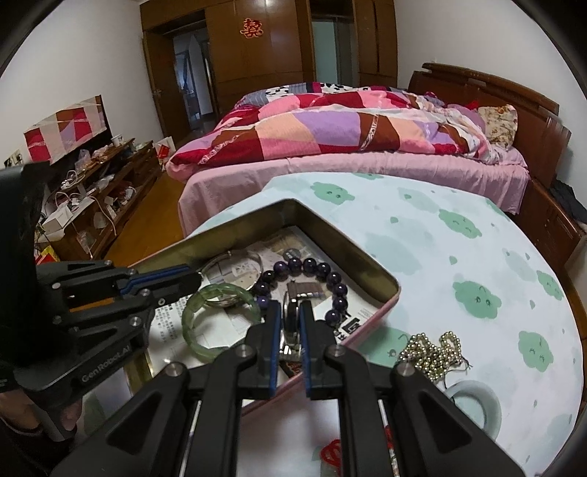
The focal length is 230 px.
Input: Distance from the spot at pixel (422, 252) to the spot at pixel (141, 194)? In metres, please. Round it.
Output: 2.13 meters
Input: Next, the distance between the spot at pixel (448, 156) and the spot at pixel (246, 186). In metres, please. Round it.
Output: 0.91 meters
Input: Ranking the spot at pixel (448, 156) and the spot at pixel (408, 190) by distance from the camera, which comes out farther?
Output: the spot at pixel (448, 156)
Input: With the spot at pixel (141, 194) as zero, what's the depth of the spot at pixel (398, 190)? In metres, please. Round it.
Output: -1.38 meters
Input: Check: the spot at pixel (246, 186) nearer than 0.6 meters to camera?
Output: no
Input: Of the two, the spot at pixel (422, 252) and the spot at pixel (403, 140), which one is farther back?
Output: the spot at pixel (403, 140)
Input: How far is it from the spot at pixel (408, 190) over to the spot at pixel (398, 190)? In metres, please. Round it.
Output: 0.02 meters
